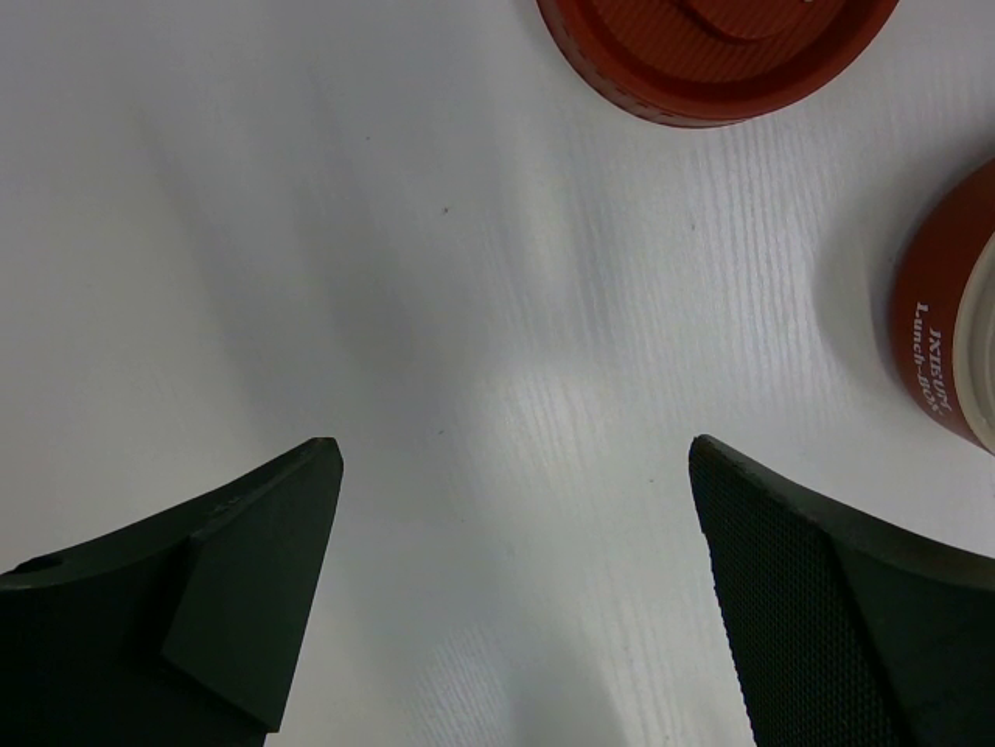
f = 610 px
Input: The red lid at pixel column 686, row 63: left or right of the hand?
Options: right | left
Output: right
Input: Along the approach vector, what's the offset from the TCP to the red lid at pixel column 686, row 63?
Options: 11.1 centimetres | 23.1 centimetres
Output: 11.1 centimetres
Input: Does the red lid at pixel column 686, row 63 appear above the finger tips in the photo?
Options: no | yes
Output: yes
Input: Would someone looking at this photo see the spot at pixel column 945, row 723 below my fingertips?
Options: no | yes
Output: yes
